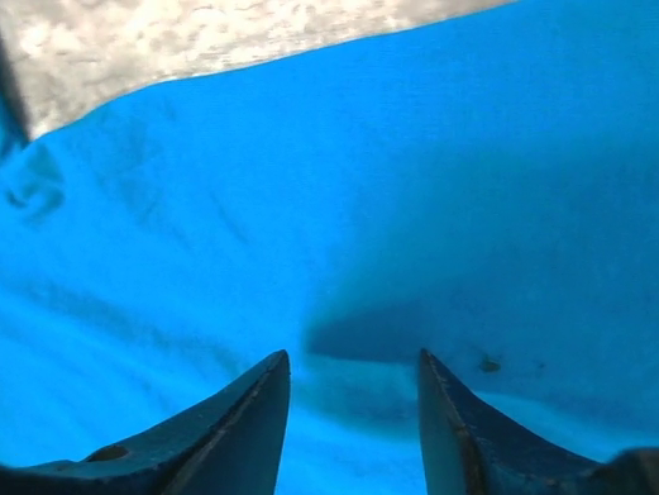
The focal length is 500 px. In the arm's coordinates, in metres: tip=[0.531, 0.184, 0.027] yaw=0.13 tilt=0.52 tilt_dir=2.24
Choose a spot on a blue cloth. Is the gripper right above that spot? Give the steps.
Blue cloth: at (520, 184)
Where the gripper would land: (355, 356)
Gap right in the image ≈ 0.041 m
Gap up in the image ≈ 0.055 m
Image right, in the arm's axes = (cos(yaw), sin(yaw)) = (cos(0.13), sin(0.13)) = (0.992, 0.130)
Image up, in the arm's axes = (-sin(yaw), cos(yaw)) = (-0.130, 0.992)
Move = gap right × image right + gap up × image up = 0.041 × (0.992, 0.130) + 0.055 × (-0.130, 0.992) = (0.034, 0.060) m
Target = tip + move = (0.531, 0.184) + (0.034, 0.060) = (0.565, 0.244) m
Length of the move = √(0.034² + 0.060²) = 0.069 m
Lined up (within 0.02 m)? 0.069 ≥ 0.02, so no
